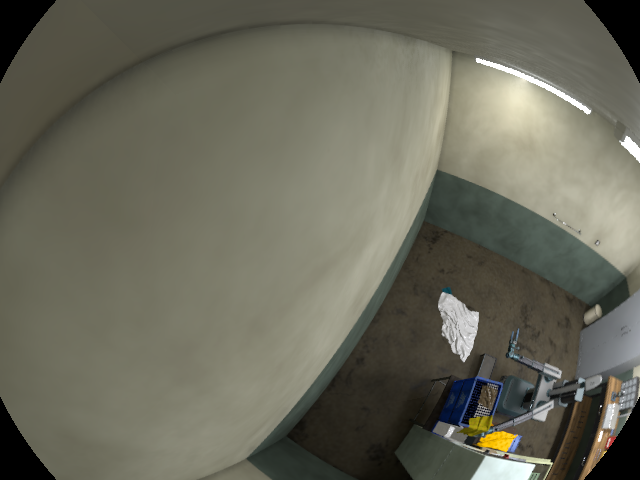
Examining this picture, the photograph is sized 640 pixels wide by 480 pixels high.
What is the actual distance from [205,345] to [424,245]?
131.05 inches

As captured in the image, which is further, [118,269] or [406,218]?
[406,218]

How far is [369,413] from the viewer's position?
178.8 centimetres

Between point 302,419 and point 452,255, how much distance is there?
3065 mm

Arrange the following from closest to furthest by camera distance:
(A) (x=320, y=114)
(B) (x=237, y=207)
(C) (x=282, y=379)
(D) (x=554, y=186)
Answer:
1. (B) (x=237, y=207)
2. (A) (x=320, y=114)
3. (C) (x=282, y=379)
4. (D) (x=554, y=186)

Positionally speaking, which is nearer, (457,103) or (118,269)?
(118,269)

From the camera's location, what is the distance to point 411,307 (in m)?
2.524

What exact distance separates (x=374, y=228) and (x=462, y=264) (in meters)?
2.716

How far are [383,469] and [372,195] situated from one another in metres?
2.758

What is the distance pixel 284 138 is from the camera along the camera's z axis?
11.92 inches

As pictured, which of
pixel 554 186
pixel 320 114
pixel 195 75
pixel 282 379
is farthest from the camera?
pixel 554 186

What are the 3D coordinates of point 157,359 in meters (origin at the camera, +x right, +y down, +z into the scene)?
(-0.257, 0.189, 0.233)

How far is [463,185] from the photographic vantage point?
2478 mm

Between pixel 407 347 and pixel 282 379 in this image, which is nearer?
pixel 282 379

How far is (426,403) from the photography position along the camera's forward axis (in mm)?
1724

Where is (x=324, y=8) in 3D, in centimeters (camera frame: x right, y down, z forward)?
(0.5, -23.8, 12.8)

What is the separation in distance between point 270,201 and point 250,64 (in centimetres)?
21.1

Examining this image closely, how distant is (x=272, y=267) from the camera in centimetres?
41.0

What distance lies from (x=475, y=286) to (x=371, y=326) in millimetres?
1664

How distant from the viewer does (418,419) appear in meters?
1.621

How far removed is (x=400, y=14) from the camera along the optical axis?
0.485 feet

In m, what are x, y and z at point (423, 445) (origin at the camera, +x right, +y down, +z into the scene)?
(0.884, 1.755, 1.072)

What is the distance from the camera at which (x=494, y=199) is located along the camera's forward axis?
225.5 centimetres
